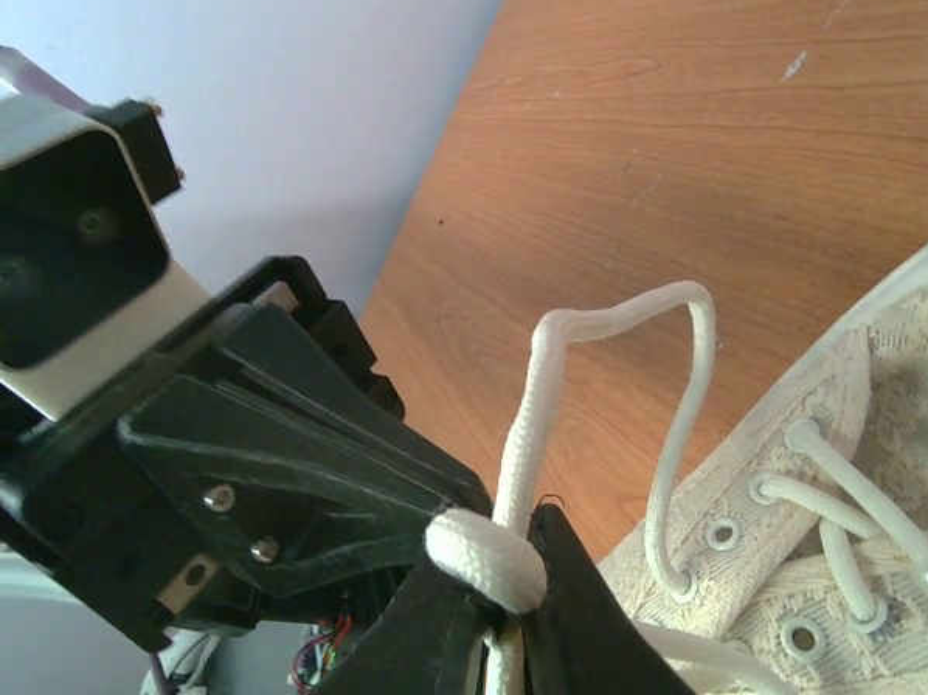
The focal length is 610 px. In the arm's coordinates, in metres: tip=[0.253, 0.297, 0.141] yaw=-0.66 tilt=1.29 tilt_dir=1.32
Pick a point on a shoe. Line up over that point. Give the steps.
Shoe: at (742, 577)
Where the gripper would land: (798, 602)
Gap right in the picture ≈ -0.009 m
Gap up in the picture ≈ 0.006 m
Picture right, in the arm's axes = (cos(yaw), sin(yaw)) = (cos(-0.66), sin(-0.66)) = (0.790, -0.613)
Picture up, in the arm's axes = (-sin(yaw), cos(yaw)) = (0.613, 0.790)
Move = gap right · picture right + gap up · picture up = -0.009 · (0.790, -0.613) + 0.006 · (0.613, 0.790) = (-0.003, 0.010) m
New position = tip + move = (0.253, 0.297) + (-0.003, 0.010) = (0.250, 0.307) m
Distance to move = √((-0.003)² + 0.010²) = 0.010 m
Already lined up (within 0.02 m)? 0.010 < 0.02, so yes
